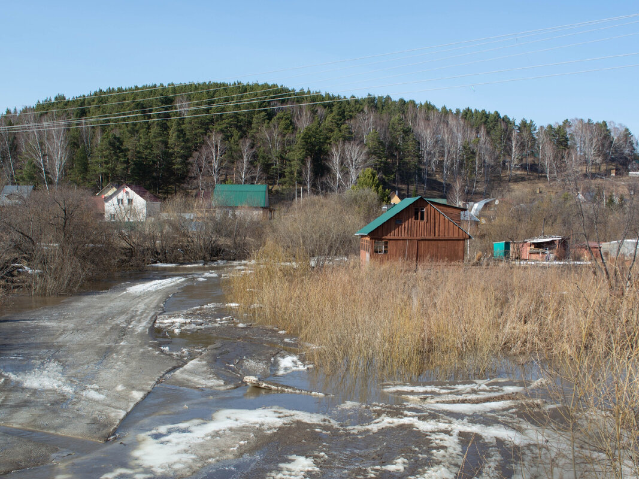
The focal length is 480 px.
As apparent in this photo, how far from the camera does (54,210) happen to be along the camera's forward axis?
25.1 metres

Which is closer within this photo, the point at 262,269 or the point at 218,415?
the point at 218,415

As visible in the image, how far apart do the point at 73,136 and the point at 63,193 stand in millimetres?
59594

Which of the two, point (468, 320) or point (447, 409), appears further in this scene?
point (468, 320)

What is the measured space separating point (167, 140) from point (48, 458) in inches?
2754

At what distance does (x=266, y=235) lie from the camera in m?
40.2

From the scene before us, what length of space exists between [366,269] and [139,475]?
492 inches

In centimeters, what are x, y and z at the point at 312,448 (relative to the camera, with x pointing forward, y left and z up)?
(595, 8, -260)

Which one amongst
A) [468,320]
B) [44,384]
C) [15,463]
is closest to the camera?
[15,463]

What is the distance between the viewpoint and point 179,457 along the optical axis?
5604mm

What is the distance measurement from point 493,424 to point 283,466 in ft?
10.2

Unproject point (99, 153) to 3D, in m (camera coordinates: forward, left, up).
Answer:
(62.60, 28.63, 11.17)

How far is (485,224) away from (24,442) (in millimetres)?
50123

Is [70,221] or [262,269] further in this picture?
[70,221]

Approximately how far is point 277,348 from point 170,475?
6597 millimetres

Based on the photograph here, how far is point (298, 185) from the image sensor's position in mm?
65856

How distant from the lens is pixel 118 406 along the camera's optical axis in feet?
24.3

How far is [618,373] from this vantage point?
196 inches

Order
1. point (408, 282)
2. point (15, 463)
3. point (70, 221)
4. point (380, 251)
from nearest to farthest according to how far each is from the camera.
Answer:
point (15, 463) → point (408, 282) → point (70, 221) → point (380, 251)

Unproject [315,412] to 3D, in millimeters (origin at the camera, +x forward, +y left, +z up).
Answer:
(7330, 63, -2645)

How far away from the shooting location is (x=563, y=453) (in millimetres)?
5692

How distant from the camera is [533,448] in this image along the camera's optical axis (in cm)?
592

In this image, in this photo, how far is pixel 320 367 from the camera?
9.82m
